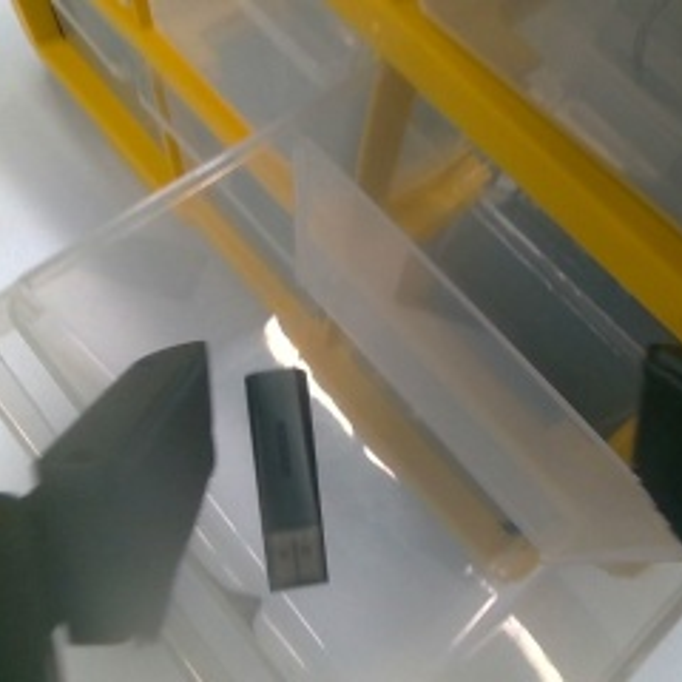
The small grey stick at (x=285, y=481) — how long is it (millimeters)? 61 mm
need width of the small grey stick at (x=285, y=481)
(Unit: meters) 0.016 m
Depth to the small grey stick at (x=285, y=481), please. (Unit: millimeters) 172 mm
